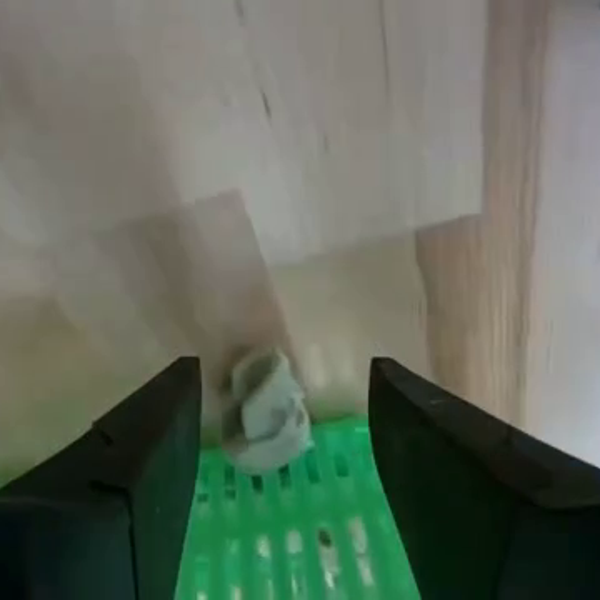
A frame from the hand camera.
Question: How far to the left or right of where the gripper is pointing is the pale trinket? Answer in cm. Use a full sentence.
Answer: To be in line with the pale trinket, the fingertips should slide 0.6 centimeters left.

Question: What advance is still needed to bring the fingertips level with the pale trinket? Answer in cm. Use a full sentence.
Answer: The gripper's remaining advance to be level with the pale trinket is 1.6 centimeters.

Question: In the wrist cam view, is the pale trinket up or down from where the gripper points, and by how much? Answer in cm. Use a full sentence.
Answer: Aligning the fingers with the pale trinket, as seen in the wrist camera, takes a vertical move of 1.4 centimeters down.

